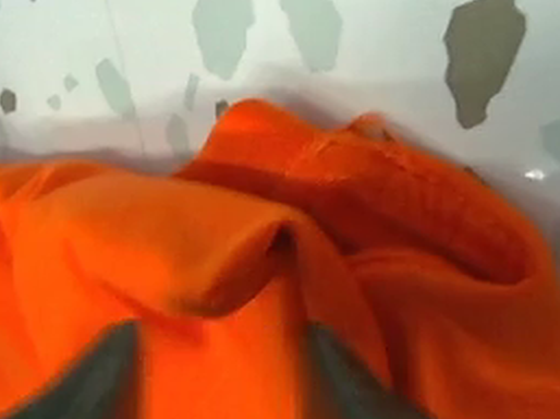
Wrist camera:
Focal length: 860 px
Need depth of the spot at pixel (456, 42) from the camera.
Its depth is about 15.1 centimetres.
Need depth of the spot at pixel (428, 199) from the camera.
Its depth is about 15.7 centimetres.
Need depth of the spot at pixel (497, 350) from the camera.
Its depth is about 14.8 centimetres.
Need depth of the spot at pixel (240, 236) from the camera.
Its depth is about 15.9 centimetres.
